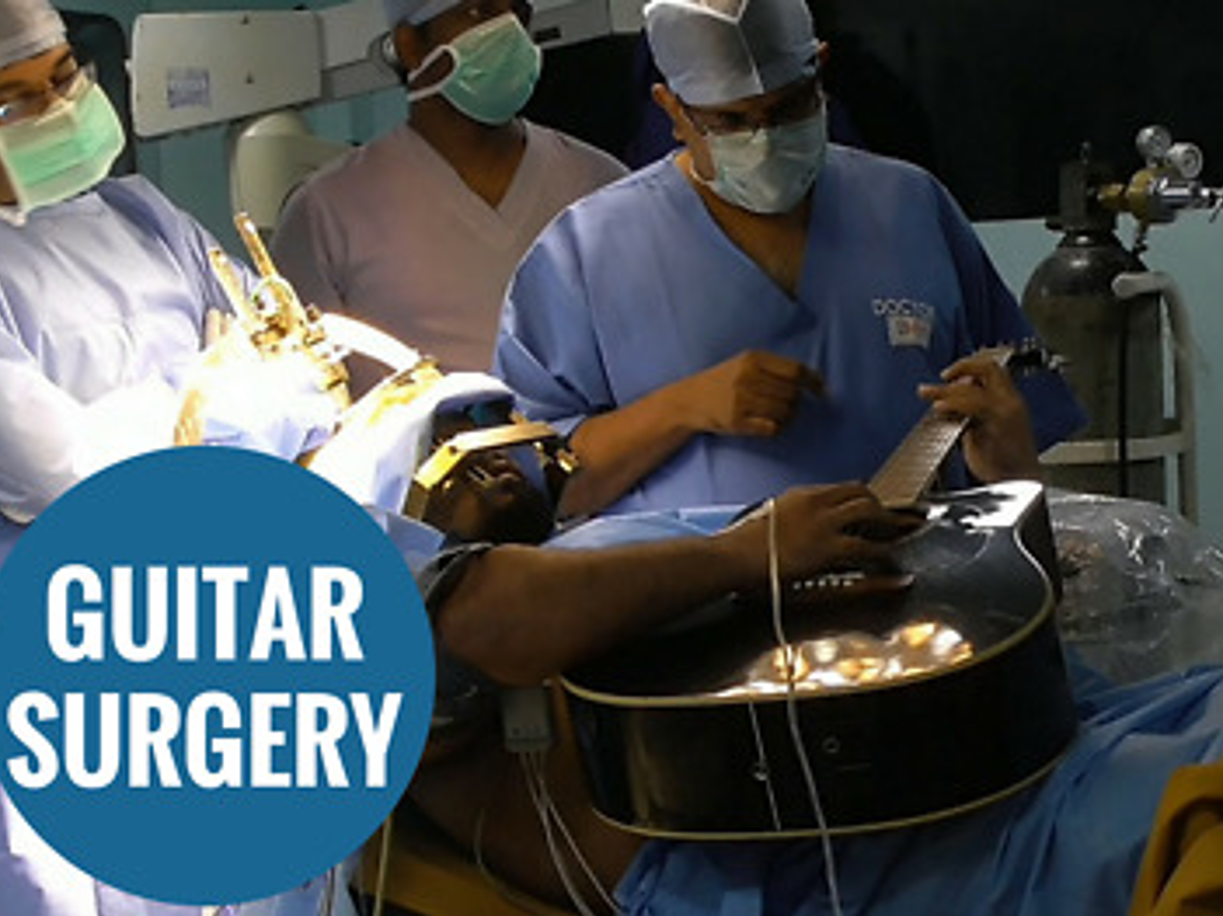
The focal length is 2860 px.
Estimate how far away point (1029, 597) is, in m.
2.643
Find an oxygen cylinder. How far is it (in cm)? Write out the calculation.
Pixel: (1102, 343)
Edges: (1071, 165), (1127, 496)
Apparent span = √((1127 − 1071)² + (496 − 165)²) = 336 px
True span ≈ 46.8 cm
Depth = focal length × true span / apparent span = 2860 × 46.8 / 336 = 398.4 cm
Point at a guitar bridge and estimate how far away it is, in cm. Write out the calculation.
Pixel: (848, 586)
Edges: (785, 593), (914, 579)
Apparent span = √((914 − 785)² + (593 − 579)²) = 130 px
True span ≈ 12.5 cm
Depth = focal length × true span / apparent span = 2860 × 12.5 / 130 = 275.0 cm
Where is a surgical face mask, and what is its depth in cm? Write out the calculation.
Pixel: (486, 71)
Edges: (409, 99), (538, 47)
Apparent span = √((538 − 409)² + (99 − 47)²) = 139 px
True span ≈ 18.0 cm
Depth = focal length × true span / apparent span = 2860 × 18.0 / 139 = 370.4 cm
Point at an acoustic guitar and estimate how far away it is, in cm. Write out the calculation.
Pixel: (848, 680)
Edges: (594, 799), (1057, 583)
Apparent span = √((1057 − 594)² + (799 − 583)²) = 511 px
True span ≈ 45.8 cm
Depth = focal length × true span / apparent span = 2860 × 45.8 / 511 = 256.3 cm
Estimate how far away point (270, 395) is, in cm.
299.5
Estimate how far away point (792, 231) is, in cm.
333.5
